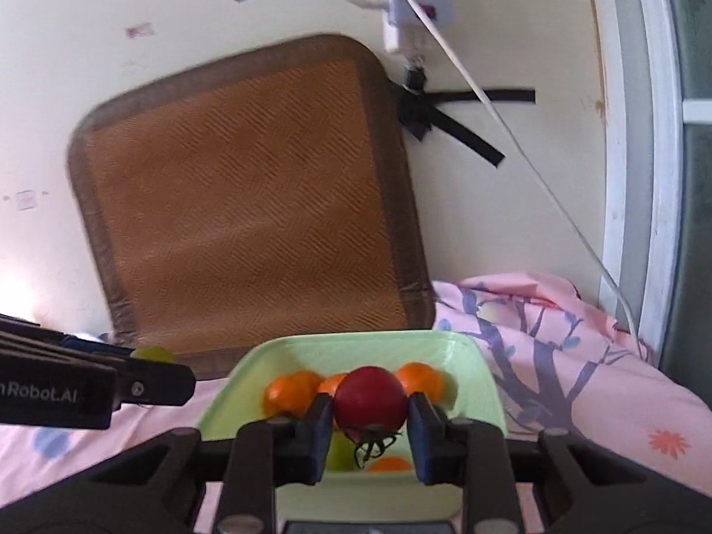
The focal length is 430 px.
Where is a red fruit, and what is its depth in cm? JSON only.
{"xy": [369, 395], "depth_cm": 13.2}
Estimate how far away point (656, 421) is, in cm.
25.4
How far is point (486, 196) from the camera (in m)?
0.468
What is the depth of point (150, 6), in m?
0.362
